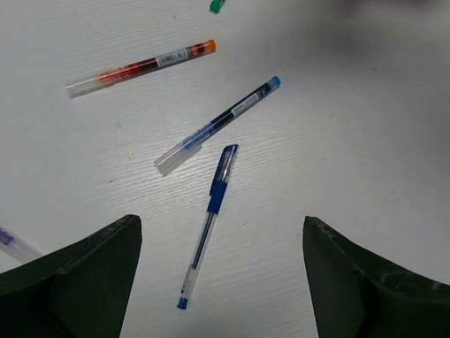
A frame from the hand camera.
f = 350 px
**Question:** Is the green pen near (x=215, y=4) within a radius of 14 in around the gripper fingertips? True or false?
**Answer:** True

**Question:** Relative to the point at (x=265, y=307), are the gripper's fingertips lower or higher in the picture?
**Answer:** Higher

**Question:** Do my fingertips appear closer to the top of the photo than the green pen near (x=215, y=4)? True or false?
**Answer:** False

